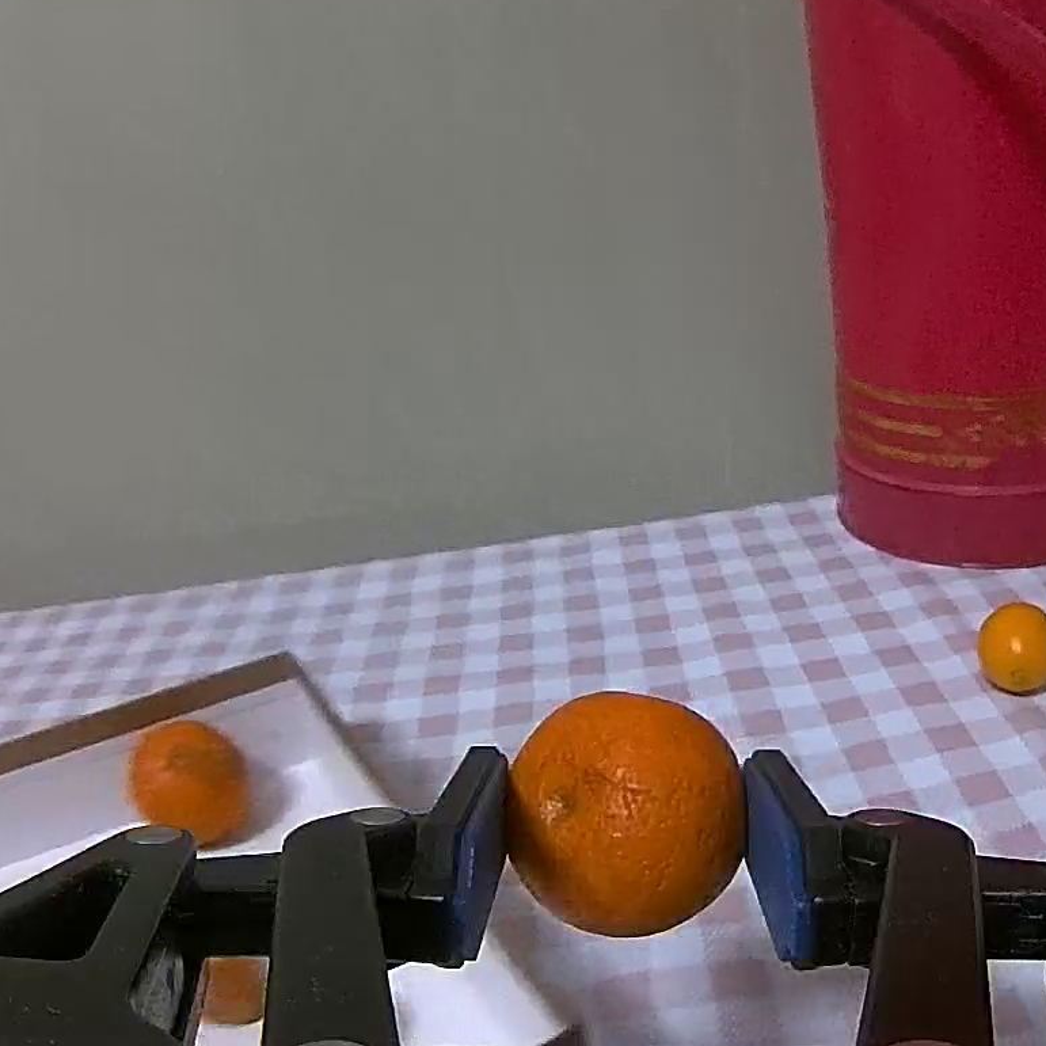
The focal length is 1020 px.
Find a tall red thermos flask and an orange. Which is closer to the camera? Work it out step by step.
Tall red thermos flask: at (963, 29), depth ≈ 33.8 cm
Orange: at (624, 794), depth ≈ 13.5 cm
Depths: 13.5 < 33.8
Answer: orange
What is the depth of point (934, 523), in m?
0.445
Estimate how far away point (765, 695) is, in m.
0.370
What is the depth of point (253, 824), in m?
0.319
